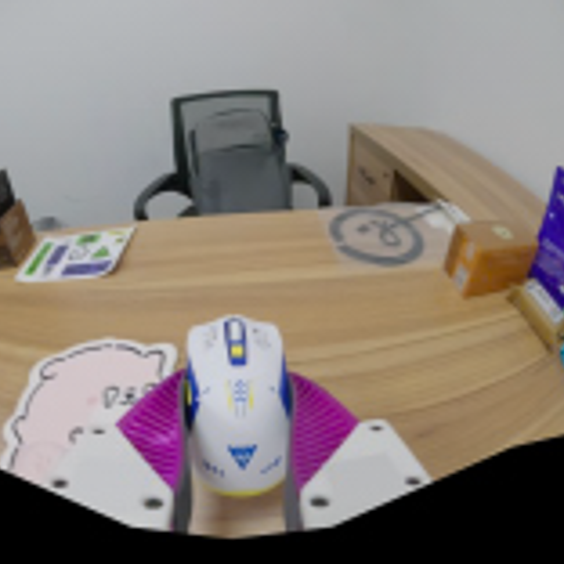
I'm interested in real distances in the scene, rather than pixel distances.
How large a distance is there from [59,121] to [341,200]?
1.626 meters

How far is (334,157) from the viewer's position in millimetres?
1562

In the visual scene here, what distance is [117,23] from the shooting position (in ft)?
3.117

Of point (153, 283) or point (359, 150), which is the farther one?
point (359, 150)

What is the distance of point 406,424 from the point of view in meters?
0.250

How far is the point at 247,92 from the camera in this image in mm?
1055

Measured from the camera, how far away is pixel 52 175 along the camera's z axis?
1.365 metres

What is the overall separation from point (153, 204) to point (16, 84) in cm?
113.4

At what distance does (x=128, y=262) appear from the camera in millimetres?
437

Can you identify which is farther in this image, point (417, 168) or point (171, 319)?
point (417, 168)

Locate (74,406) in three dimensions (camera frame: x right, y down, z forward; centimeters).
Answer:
(-19.5, 12.9, 24.2)

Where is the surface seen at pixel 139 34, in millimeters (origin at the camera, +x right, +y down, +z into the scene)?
(-622, -1153, 1019)

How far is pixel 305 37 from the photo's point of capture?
1.156 m

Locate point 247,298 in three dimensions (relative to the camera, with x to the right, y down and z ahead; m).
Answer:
(-0.041, 0.020, 0.382)

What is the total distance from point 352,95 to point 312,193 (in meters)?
0.571

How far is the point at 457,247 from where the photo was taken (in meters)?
0.380

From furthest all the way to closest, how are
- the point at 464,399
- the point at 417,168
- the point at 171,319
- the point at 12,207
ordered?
the point at 417,168 > the point at 12,207 > the point at 171,319 > the point at 464,399

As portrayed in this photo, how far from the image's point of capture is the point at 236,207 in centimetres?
101.3

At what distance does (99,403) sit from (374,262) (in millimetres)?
384

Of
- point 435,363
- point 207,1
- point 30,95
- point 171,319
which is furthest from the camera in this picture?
point 30,95

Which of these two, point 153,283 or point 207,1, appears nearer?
point 153,283

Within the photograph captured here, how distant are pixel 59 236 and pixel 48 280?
143 mm

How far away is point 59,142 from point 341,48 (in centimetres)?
155.9
